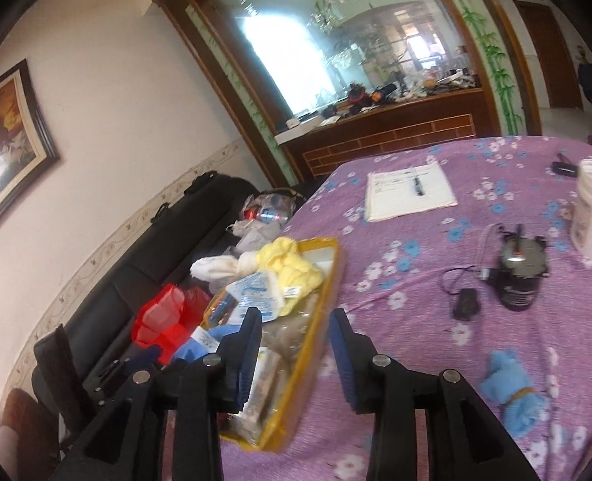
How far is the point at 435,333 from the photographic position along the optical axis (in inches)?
8.01

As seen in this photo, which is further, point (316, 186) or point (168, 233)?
point (316, 186)

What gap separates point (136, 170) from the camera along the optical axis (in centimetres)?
117.1

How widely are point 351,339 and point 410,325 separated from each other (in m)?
0.18

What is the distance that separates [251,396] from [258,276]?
15.1 cm

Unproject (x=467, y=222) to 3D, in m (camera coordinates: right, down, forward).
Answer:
(0.254, -0.029, 0.289)

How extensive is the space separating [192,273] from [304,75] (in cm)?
138.5

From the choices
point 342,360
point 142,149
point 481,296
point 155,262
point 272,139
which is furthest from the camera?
point 272,139

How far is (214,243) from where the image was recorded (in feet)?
4.08

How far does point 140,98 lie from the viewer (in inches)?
44.29

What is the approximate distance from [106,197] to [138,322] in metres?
0.85

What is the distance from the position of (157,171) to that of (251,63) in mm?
912

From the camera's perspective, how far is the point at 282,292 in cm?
27.5

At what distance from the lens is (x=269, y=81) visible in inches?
52.22

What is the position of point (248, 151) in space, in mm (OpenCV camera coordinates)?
(-373, -713, 1803)

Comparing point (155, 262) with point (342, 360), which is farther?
point (155, 262)

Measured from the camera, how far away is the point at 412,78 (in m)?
0.86

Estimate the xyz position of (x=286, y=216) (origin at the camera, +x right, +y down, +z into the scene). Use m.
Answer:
(-0.049, -0.122, 1.233)

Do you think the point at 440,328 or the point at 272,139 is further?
the point at 272,139

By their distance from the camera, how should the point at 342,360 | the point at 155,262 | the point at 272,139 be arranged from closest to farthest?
the point at 342,360 < the point at 155,262 < the point at 272,139

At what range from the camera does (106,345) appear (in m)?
0.77

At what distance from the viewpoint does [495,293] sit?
0.19 meters

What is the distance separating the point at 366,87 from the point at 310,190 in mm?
689
